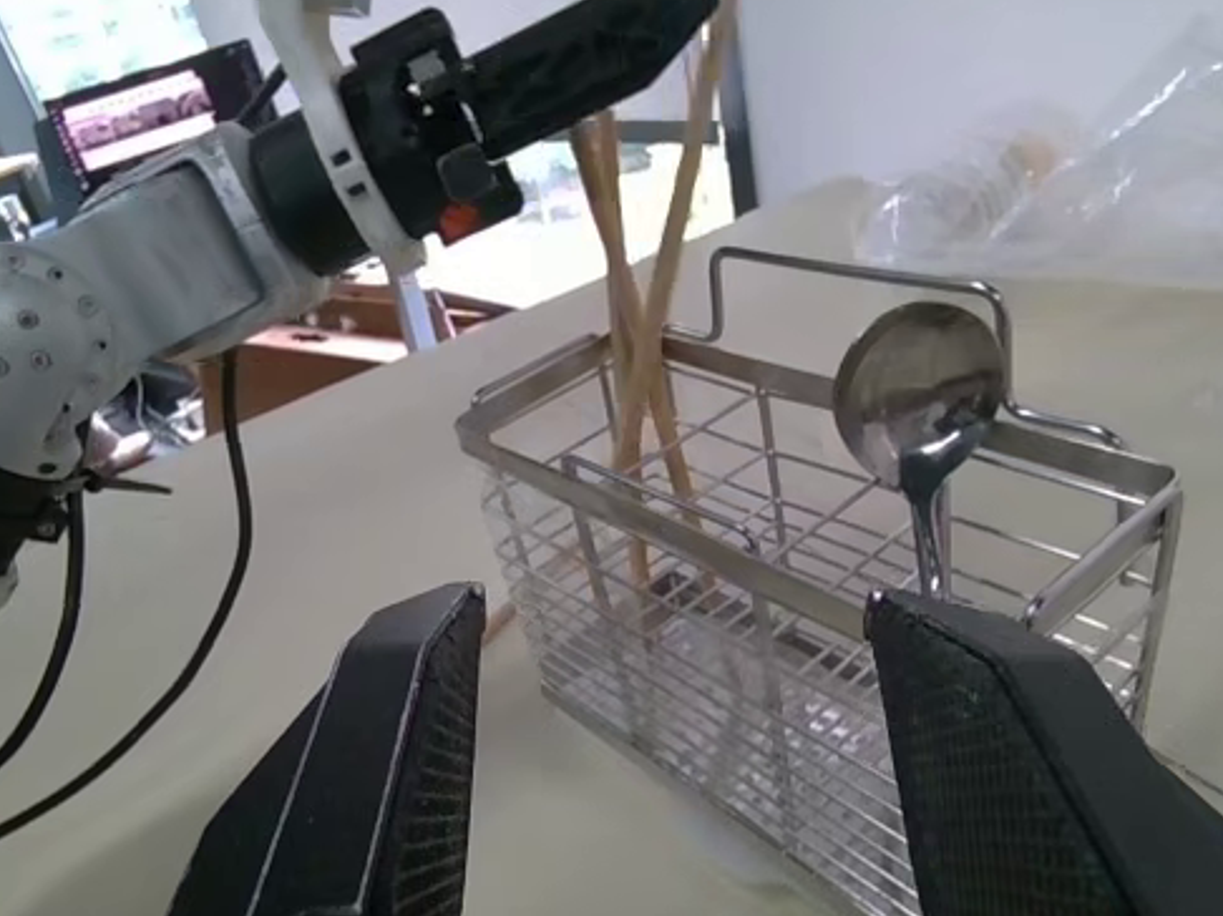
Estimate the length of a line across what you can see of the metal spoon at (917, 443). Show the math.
Real span ≈ 3.7 cm
Edge pixels: (836, 421), (967, 457)
Span in pixels = √((967 - 836)² + (457 - 421)²) = 136 px
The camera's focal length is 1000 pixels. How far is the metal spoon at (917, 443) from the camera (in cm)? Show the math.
Distance = focal length · real span / span in pixels = 1000 · 3.7 / 136 = 27.2 cm
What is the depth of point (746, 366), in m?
0.322
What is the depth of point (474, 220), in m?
0.299
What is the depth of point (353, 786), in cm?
6.6
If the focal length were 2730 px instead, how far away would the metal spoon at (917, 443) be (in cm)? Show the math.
Distance = focal length · real span / span in pixels = 2730 · 3.7 / 136 = 74.3 cm
